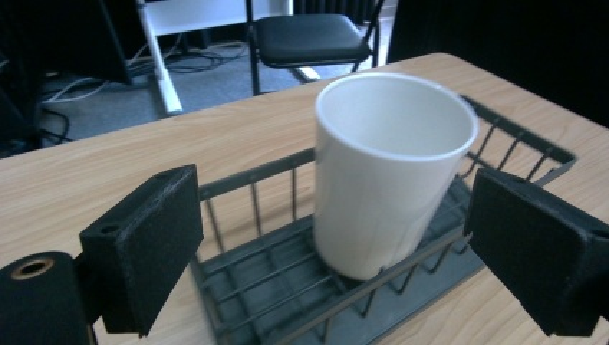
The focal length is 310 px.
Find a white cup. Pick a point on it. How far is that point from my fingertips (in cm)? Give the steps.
Where the fingertips would meet: at (331, 193), depth ≈ 11.4 cm
White cup: at (398, 124), depth ≈ 17.9 cm
Forward = object depth − fingertip depth = 17.9 − 11.4 = 6.5 cm
Right of the fingertips ≈ 4.4 cm
Down from the fingertips ≈ -3.5 cm
Total distance = √(forward² + right² + down²) = √(6.5² + 4.4² + (-3.5)²) = 8.6 cm
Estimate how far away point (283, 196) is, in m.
0.301
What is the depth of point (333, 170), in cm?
13.8
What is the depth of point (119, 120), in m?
1.452
